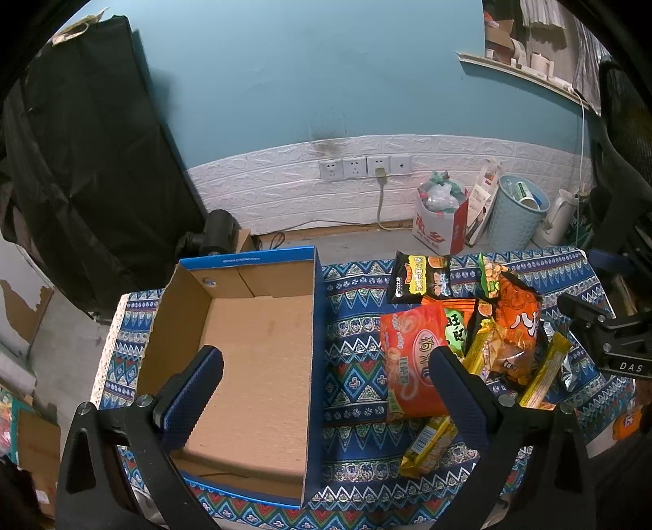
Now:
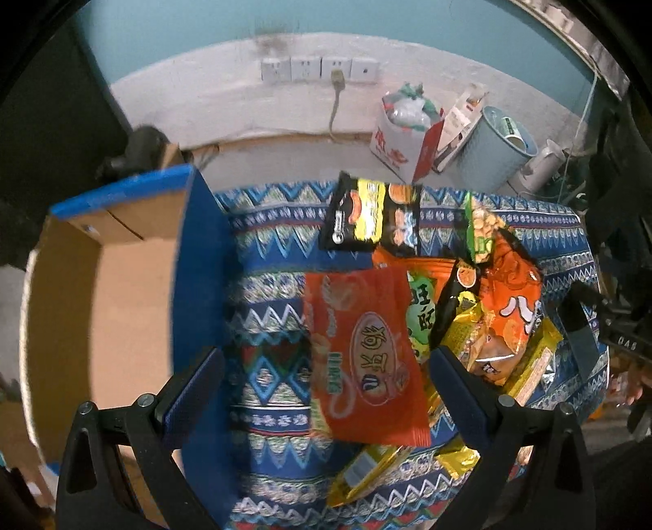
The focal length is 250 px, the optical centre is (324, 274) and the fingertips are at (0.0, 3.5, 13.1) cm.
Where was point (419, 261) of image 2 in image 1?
[451, 301]
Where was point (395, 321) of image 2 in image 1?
[439, 334]
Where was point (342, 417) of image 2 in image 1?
[409, 398]
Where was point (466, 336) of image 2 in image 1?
[485, 339]
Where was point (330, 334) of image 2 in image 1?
[399, 347]
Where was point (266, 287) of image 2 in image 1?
[354, 326]
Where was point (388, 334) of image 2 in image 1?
[435, 341]
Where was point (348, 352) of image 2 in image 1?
[411, 356]
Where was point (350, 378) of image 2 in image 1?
[414, 372]
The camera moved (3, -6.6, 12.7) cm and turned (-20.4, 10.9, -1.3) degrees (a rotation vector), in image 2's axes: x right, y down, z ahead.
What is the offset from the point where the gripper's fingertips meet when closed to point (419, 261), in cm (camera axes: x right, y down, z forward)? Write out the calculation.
Match in image 1: (451, 301)
Lens distortion: too large to triangulate
Estimated depth: about 22.1 cm
Right of the camera: about 8.9 cm
Down from the camera: about -1.2 cm
Offset = (right, down, depth) - fingertips = (8.9, -1.2, 22.1) - (0.0, 3.5, 13.1) = (8.9, -4.7, 9.0) cm
Is that point where the fingertips would close? no
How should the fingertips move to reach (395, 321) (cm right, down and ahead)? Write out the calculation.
Match in image 1: (439, 334)
Lens distortion: too large to triangulate
Estimated depth: about 17.8 cm
Right of the camera: about 5.2 cm
Down from the camera: about 3.5 cm
Offset = (right, down, depth) - fingertips = (5.2, 3.5, 17.8) - (0.0, 3.5, 13.1) = (5.2, 0.0, 4.7) cm
Is that point where the fingertips would close? no
